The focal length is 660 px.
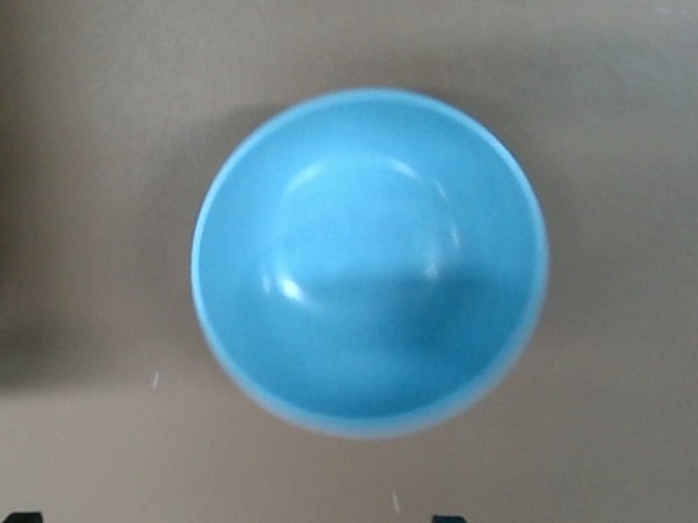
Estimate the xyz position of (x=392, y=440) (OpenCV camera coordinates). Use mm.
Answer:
(21, 91, 330)

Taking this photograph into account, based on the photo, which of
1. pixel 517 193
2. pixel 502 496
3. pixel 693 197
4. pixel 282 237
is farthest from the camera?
pixel 502 496

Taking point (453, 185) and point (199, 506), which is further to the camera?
point (199, 506)

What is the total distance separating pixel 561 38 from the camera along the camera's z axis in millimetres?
290

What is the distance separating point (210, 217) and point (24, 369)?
0.448 ft

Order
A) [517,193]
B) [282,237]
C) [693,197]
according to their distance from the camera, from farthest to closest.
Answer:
[693,197]
[282,237]
[517,193]

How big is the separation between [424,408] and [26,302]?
0.625 ft

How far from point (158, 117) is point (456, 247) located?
142mm

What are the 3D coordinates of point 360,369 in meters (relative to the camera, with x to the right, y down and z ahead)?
(0.004, 0.049, 0.296)

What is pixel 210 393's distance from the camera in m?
0.316

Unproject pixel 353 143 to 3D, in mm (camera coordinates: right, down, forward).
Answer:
(1, -49, 278)

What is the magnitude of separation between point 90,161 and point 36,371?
0.108 metres

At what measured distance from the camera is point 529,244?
27.2 cm

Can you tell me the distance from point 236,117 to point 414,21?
8.4 centimetres

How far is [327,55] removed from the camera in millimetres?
284

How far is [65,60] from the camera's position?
27.4 centimetres

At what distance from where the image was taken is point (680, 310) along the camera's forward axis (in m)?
0.323

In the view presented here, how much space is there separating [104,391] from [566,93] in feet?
0.829

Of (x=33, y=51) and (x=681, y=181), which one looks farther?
(x=681, y=181)

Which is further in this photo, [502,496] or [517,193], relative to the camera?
[502,496]

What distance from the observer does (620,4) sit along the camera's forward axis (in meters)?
0.288

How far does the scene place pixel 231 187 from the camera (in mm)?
258

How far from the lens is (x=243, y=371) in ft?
0.855
